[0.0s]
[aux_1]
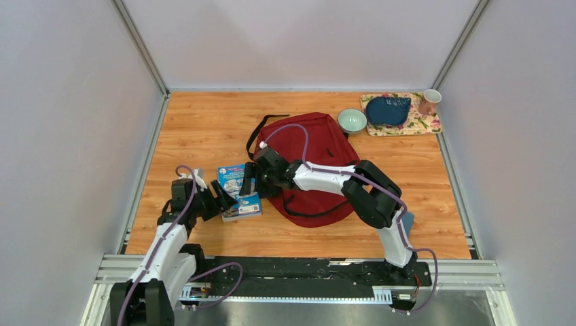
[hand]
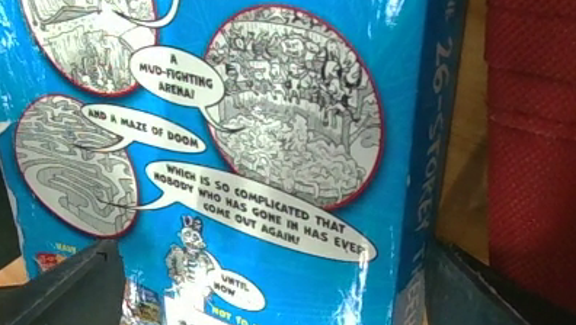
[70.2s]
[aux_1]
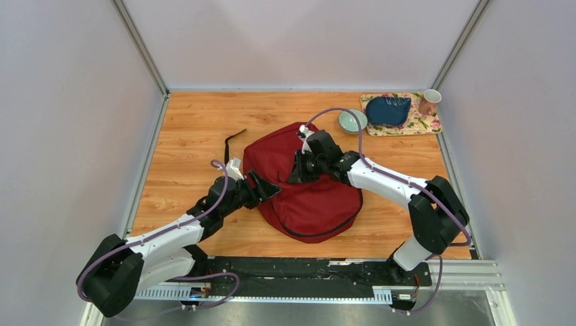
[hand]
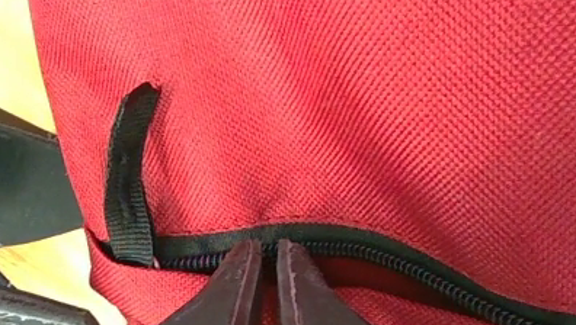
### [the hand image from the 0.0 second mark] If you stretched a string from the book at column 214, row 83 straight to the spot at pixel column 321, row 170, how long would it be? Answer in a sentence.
The segment joining the book at column 214, row 83 and the spot at pixel column 321, row 170 has a length of 0.031 m.

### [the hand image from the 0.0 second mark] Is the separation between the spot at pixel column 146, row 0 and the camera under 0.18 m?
yes

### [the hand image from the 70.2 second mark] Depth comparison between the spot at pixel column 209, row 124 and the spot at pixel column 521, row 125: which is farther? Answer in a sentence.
Of the spot at pixel column 209, row 124 and the spot at pixel column 521, row 125, the one farther from the camera is the spot at pixel column 209, row 124.

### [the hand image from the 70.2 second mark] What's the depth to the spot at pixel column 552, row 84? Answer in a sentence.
Along the camera's viewing axis, the spot at pixel column 552, row 84 is 0.106 m out.

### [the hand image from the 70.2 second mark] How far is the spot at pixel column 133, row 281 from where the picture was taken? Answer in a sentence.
The spot at pixel column 133, row 281 sits 0.160 m from the camera.

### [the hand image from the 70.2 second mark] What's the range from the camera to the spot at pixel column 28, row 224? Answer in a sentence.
The z-distance from the camera to the spot at pixel column 28, row 224 is 0.219 m.

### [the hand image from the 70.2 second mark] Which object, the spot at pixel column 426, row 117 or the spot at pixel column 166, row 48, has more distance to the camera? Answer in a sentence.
Between the spot at pixel column 166, row 48 and the spot at pixel column 426, row 117, the one that lies farther from the camera is the spot at pixel column 166, row 48.

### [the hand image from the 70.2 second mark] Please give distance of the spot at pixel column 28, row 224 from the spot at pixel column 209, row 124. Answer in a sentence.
distance from the spot at pixel column 28, row 224 to the spot at pixel column 209, row 124 is roughly 0.106 m

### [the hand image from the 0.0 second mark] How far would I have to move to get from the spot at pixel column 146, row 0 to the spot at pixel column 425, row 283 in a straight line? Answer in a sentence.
From the spot at pixel column 146, row 0 to the spot at pixel column 425, row 283 it is 0.091 m.

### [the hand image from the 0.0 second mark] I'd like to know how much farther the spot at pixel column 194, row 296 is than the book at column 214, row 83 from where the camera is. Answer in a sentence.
From the viewpoint, the spot at pixel column 194, row 296 is farther than the book at column 214, row 83 by approximately 0.036 m.

